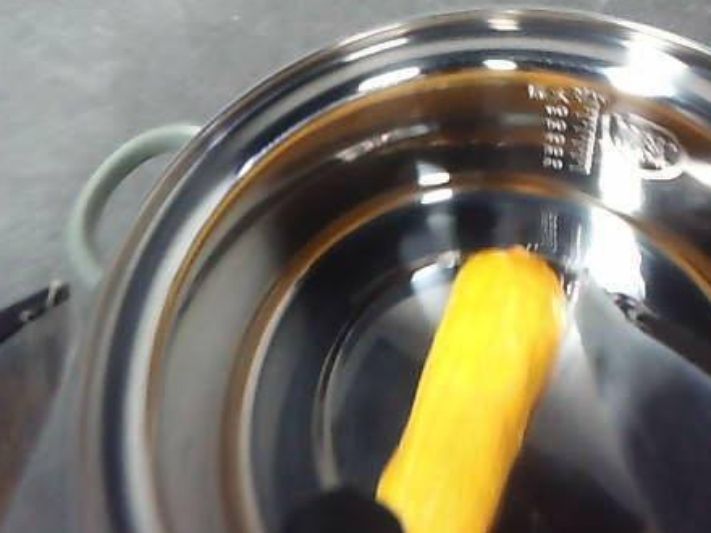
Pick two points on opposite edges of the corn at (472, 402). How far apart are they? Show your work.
Actual size ~ 3.7 cm
Endpoints: (419, 382), (528, 423)
Size in pixels = sqrt((528 - 419)**2 + (423 - 382)**2) = 116 px
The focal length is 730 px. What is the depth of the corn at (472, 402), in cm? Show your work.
Distance = focal length * actual size / size in pixels = 730 * 3.7 / 116 = 23.3 cm
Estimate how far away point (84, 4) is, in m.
0.534
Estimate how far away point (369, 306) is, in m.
0.308
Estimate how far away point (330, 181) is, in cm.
28.3
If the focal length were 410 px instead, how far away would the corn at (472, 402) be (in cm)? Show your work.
Distance = focal length * actual size / size in pixels = 410 * 3.7 / 116 = 13.1 cm
